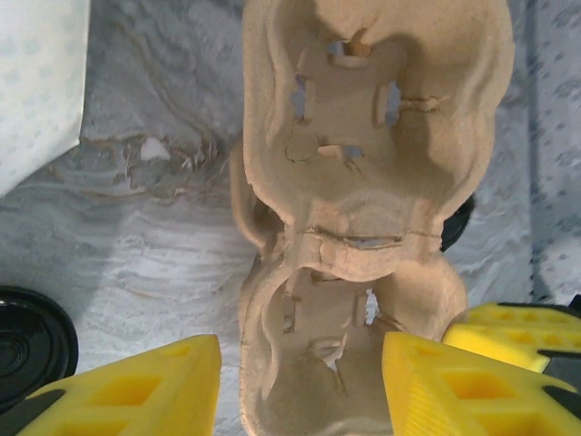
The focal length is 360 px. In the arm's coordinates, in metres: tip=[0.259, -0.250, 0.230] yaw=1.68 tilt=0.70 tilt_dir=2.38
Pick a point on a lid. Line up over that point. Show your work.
Lid: pixel (26, 342)
Spot straight below the gripper: (147, 260)
Offset right in the picture ≈ -0.077 m
Offset up in the picture ≈ -0.047 m
Picture right, in the arm's axes = (cos(yaw), sin(yaw)) = (cos(1.68), sin(1.68)) = (-0.109, 0.994)
Picture up, in the arm's axes = (-sin(yaw), cos(yaw)) = (-0.994, -0.109)
Move = offset right · picture right + offset up · picture up = -0.077 · (-0.109, 0.994) + (-0.047) · (-0.994, -0.109) = (0.055, -0.071) m
Target = tip + move = (0.259, -0.250) + (0.055, -0.071) = (0.314, -0.321) m
Distance to move = √(0.055² + (-0.071)²) = 0.090 m
Lined up before the move (within 0.02 m)? 0.090 ≥ 0.02, so no
